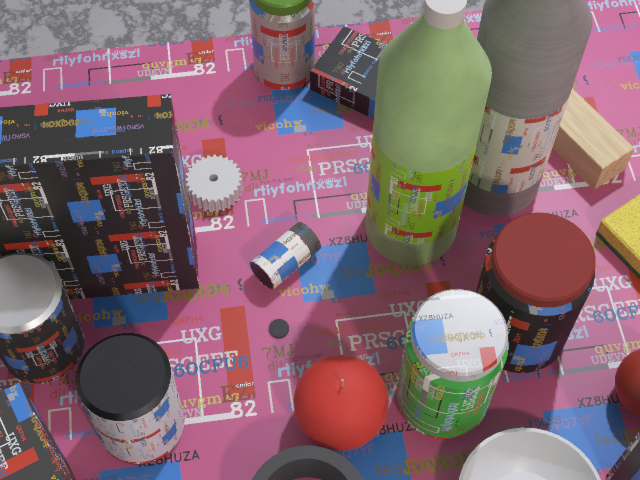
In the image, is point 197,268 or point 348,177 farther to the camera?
point 348,177

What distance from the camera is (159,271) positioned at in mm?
958

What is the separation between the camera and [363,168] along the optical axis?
1063 millimetres

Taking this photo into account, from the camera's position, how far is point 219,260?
1.01 m

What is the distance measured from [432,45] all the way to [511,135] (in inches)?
6.85

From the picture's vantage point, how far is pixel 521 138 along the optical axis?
92.6cm

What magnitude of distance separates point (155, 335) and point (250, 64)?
325mm

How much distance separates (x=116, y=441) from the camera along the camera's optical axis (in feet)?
2.81

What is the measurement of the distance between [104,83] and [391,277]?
14.60 inches

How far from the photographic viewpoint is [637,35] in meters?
1.15

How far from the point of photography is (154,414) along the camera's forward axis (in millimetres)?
830

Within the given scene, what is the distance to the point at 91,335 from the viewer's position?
0.97m

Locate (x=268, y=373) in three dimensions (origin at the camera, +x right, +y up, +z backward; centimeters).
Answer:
(-4.6, -11.9, -95.0)

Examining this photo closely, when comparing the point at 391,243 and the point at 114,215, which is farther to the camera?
the point at 391,243

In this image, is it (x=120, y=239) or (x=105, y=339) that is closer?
(x=105, y=339)

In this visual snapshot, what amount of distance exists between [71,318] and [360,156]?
33.5 centimetres

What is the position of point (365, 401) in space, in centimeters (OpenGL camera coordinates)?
(3.7, -13.1, -86.5)
